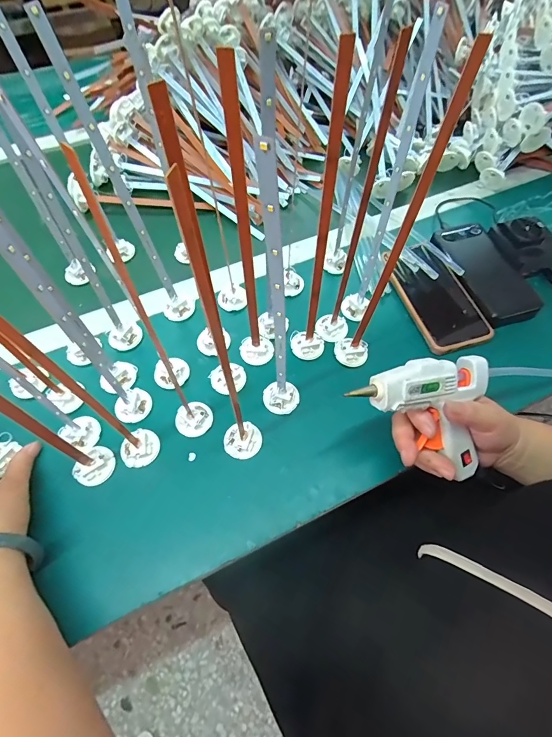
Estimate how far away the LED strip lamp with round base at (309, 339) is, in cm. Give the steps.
Edges: (340, 38), (307, 360)
Physical size ≈ 27.3 cm
Size in the image = √((340 − 307)² + (360 − 38)²) = 324 px
Focal length ≈ 370 px
Distance = focal length × physical size ÷ size in the image = 370 × 27.3 ÷ 324 = 31.2 cm
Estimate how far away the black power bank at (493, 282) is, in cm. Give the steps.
Edges: (455, 226), (522, 321)
Physical size ≈ 15.2 cm
Size in the image = √((522 − 455)² + (321 − 226)²) = 116 px
Distance = focal length × physical size ÷ size in the image = 370 × 15.2 ÷ 116 = 48.5 cm
